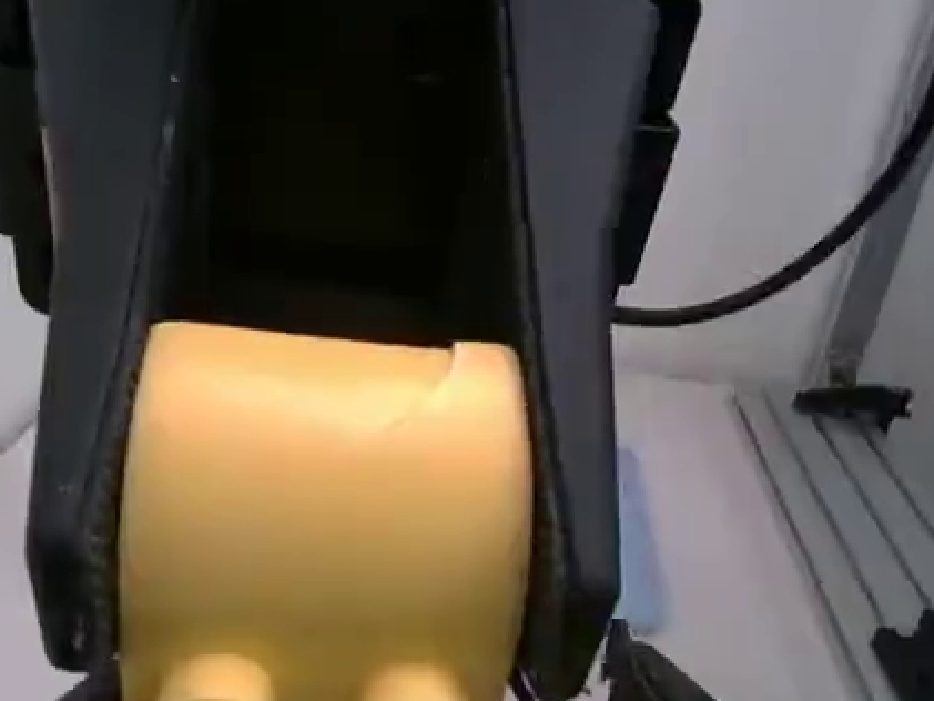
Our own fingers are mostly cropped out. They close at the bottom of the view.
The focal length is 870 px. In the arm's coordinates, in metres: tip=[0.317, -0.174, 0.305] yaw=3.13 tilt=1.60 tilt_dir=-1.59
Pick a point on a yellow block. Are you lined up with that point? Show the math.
Yellow block: pixel (318, 551)
Where the gripper would land if lowered straight down: (380, 693)
Error right in the picture ~ -0.006 m
Error up in the picture ~ -0.018 m (measured in the arm's xy plane; from this camera angle, the point appears above the landing spot)
Picture right, in the arm's axes = (cos(yaw), sin(yaw)) = (cos(3.13), sin(3.13)) = (-1.000, 0.012)
Picture up, in the arm's axes = (-sin(yaw), cos(yaw)) = (-0.012, -1.000)
Move = error right * picture right + error up * picture up = -0.006 * (-1.000, 0.012) + (-0.018) * (-0.012, -1.000) = (0.006, 0.018) m
Target = tip + move = (0.317, -0.174) + (0.006, 0.018) = (0.323, -0.156) m
Distance to move = sqrt(0.006**2 + 0.018**2) = 0.019 m
Lined up (within 0.02 m)? 0.019 < 0.02, so yes
